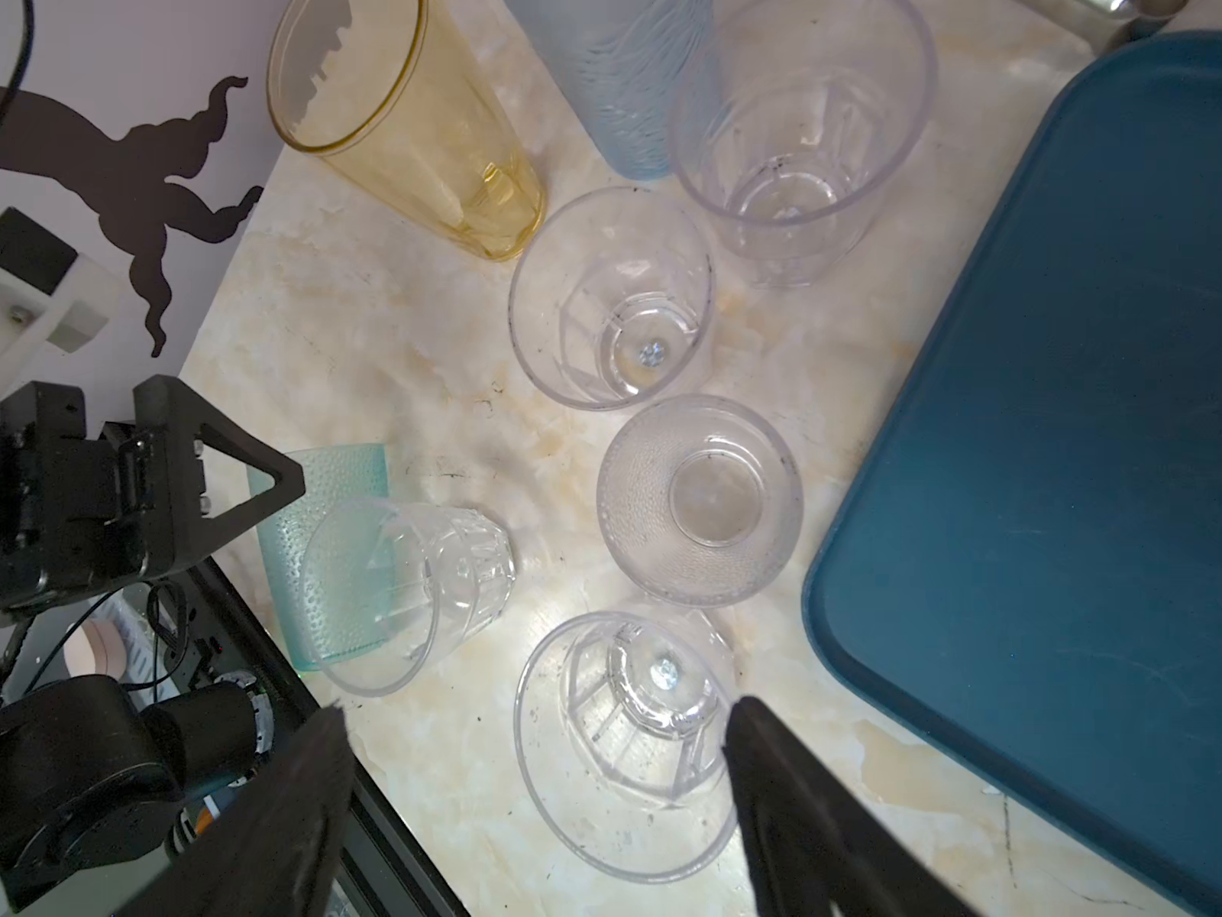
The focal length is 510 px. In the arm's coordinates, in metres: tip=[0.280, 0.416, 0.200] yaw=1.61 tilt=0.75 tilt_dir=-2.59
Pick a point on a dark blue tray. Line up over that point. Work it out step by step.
Dark blue tray: pixel (1049, 587)
Where the gripper would land: (696, 613)
Offset right in the image ~ 0.136 m
Offset up in the image ~ 0.017 m
Image right, in the arm's axes = (cos(yaw), sin(yaw)) = (cos(1.61), sin(1.61)) = (-0.039, 0.999)
Image up, in the arm's axes = (-sin(yaw), cos(yaw)) = (-0.999, -0.039)
Move = offset right * image right + offset up * image up = 0.136 * (-0.039, 0.999) + 0.017 * (-0.999, -0.039) = (-0.022, 0.135) m
Goal = tip + move = (0.280, 0.416) + (-0.022, 0.135) = (0.258, 0.551) m
Length of the move = sqrt((-0.022)**2 + 0.135**2) = 0.137 m
Lined up to begin with (within 0.02 m)? 0.137 >= 0.02, so no
